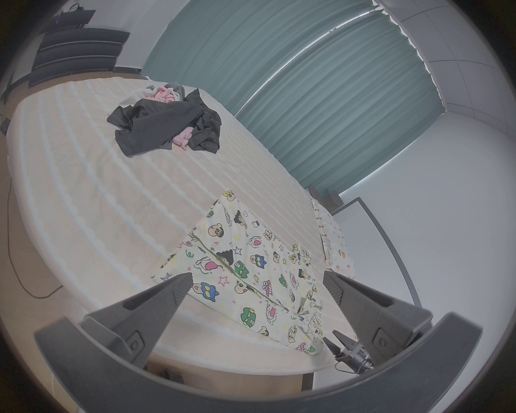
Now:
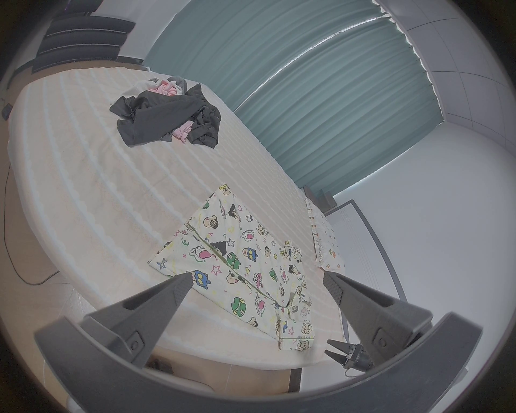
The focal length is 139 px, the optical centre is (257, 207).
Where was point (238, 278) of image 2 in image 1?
[246, 288]
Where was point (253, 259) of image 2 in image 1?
[261, 266]
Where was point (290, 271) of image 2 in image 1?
[300, 275]
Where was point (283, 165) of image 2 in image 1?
[287, 166]
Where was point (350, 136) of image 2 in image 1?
[352, 133]
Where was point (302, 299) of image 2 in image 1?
[313, 304]
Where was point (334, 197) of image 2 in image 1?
[340, 195]
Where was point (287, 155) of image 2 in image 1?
[290, 156]
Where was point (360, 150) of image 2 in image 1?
[364, 146]
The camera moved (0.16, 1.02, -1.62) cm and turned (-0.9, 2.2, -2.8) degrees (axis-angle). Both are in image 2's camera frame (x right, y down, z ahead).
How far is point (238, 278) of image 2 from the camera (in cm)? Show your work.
In image 1: (246, 288)
Lens distortion: too large to triangulate
Depth by eye ≈ 32.5 cm
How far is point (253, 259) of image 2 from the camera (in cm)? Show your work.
In image 1: (261, 266)
Lens distortion: small
Without the rotation = (261, 266) rotated by (0.9, -2.2, 2.8) degrees = (253, 263)
Parallax in y = 263 - 259 = 4 px, too small to triangulate
Depth by eye ≈ 43.0 cm
